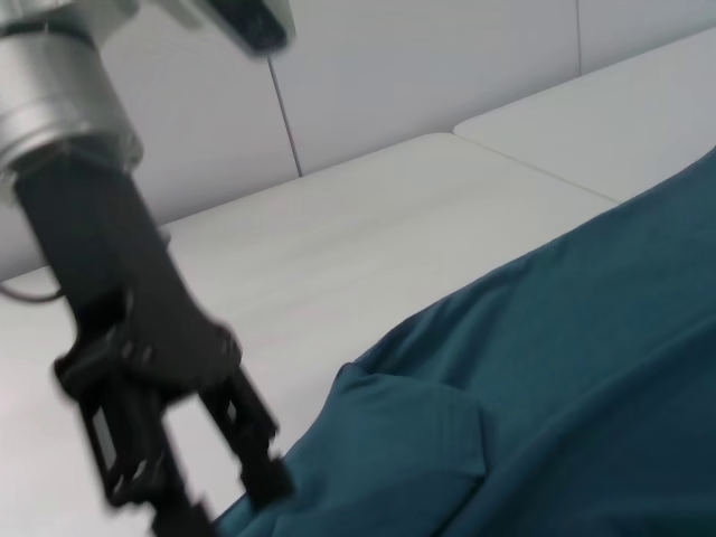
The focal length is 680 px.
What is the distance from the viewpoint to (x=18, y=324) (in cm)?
59.2

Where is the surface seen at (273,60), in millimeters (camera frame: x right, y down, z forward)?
(-94, -218, 705)

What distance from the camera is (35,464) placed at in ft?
1.397

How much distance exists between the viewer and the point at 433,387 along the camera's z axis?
39.1 cm

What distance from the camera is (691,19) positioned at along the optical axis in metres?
0.903

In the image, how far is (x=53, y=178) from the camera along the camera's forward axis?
0.288 metres

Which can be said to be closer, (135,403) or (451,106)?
(135,403)

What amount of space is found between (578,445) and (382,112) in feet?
1.719

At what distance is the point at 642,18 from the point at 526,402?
683 millimetres

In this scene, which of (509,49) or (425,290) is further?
(509,49)

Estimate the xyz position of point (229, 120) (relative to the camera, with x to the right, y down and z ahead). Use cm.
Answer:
(-14.2, -15.9, 71.6)

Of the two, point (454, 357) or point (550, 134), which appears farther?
point (550, 134)

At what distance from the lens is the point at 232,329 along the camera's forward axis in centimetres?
51.3

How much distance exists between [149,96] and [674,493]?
0.577m

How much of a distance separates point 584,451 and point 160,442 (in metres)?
0.205

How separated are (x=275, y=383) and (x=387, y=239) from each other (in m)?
0.191

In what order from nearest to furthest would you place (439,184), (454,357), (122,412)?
(122,412) < (454,357) < (439,184)

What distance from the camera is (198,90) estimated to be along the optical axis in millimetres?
690

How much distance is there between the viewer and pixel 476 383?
399mm

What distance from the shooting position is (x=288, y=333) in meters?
0.494

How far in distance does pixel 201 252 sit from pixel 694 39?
69.3 cm

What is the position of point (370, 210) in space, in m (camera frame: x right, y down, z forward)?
(0.006, -0.058, 0.646)

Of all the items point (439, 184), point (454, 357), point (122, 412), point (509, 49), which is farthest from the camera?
point (509, 49)
